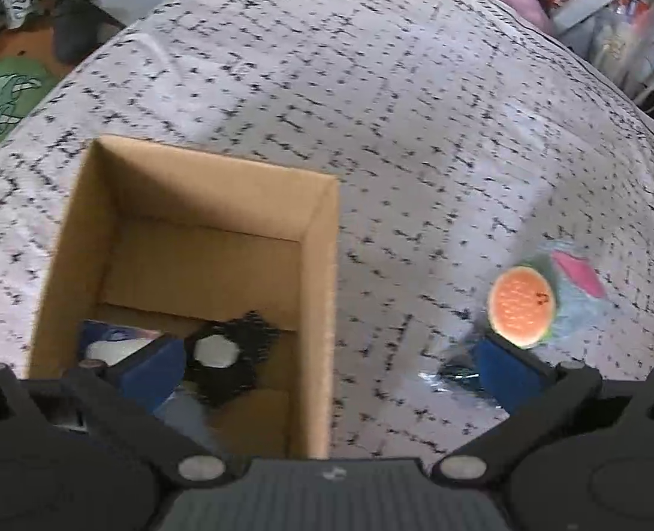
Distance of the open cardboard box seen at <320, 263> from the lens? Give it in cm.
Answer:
25.9 centimeters.
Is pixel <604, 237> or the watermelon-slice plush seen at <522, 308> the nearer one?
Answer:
The watermelon-slice plush seen at <522, 308>.
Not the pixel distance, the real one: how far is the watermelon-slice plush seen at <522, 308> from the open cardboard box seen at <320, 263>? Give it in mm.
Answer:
147 millimeters.
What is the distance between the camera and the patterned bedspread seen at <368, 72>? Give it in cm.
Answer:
44.0 centimeters.
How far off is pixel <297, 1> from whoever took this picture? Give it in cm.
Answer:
45.4 centimeters.
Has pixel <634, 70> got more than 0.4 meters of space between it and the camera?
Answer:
Yep.
